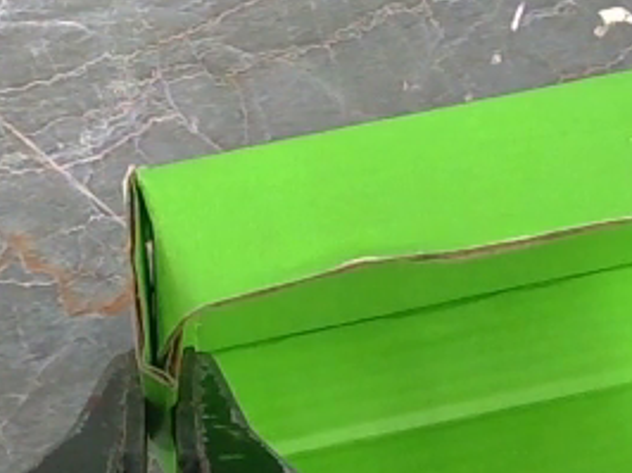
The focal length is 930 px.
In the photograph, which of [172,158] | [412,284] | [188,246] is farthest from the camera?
[172,158]

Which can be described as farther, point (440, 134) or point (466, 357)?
point (466, 357)

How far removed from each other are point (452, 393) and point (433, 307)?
1.7 cm

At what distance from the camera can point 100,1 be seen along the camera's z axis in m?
0.215

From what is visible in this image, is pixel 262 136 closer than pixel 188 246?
No

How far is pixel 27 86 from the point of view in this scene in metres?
0.204

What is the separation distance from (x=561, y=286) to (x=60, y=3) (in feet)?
0.419

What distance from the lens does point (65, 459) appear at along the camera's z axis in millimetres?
99

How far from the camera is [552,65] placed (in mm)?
224

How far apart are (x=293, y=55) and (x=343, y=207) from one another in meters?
0.110

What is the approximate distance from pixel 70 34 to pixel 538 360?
124 millimetres

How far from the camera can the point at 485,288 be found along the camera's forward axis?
191 mm

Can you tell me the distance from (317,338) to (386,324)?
0.014 meters

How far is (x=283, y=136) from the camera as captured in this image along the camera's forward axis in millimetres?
208

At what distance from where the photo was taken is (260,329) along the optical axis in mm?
181

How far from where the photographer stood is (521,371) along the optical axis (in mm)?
192

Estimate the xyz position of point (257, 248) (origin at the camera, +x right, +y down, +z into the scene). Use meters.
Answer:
(-0.007, 0.001, 0.110)

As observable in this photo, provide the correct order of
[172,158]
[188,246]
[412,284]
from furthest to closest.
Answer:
[172,158]
[412,284]
[188,246]

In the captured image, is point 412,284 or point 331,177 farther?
point 412,284

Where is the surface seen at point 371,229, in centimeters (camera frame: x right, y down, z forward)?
(0.6, -0.1, 11.2)

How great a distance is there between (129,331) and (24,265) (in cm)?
2.6

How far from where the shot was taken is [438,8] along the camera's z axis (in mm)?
226

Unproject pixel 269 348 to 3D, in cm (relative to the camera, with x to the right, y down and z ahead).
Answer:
(-1.0, 2.2, 18.7)
